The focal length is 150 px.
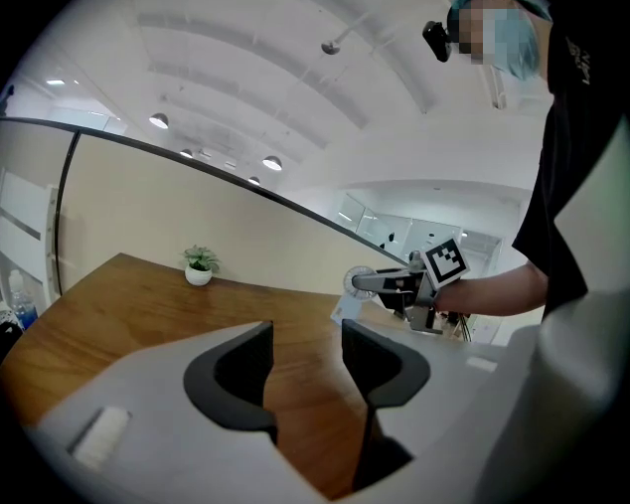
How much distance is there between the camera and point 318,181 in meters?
3.77

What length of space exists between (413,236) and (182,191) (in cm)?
430.3

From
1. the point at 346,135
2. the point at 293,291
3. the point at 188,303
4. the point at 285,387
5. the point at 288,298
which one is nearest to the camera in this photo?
the point at 285,387

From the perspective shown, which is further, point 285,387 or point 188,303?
point 188,303

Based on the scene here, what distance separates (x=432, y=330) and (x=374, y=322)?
315mm

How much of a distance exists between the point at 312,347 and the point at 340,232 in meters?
0.40

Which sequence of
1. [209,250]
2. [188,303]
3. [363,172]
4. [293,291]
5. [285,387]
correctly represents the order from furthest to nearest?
1. [363,172]
2. [293,291]
3. [209,250]
4. [188,303]
5. [285,387]

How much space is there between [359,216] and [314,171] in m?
1.83

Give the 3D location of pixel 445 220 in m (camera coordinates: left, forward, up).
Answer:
(-3.077, 2.837, 0.742)

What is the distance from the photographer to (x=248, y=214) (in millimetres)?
371

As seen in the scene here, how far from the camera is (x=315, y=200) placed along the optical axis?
3.94 meters

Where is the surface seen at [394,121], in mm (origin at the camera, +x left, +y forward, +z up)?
(-1473, 2034, 2395)

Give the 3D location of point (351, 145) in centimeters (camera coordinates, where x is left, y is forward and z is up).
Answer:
(-83.0, 295.1, 243.3)

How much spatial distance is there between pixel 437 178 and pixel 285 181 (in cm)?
507.0

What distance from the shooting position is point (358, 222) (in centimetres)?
423.8

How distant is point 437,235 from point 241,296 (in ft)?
13.55

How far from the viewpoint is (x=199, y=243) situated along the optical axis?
32.1cm

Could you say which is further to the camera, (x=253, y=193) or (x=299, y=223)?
(x=299, y=223)

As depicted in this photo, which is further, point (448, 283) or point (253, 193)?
point (253, 193)

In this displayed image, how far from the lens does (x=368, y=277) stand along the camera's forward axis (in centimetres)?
24.9

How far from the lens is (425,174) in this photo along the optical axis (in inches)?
62.42

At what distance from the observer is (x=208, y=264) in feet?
0.98

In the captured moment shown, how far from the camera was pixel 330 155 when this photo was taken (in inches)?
139.65
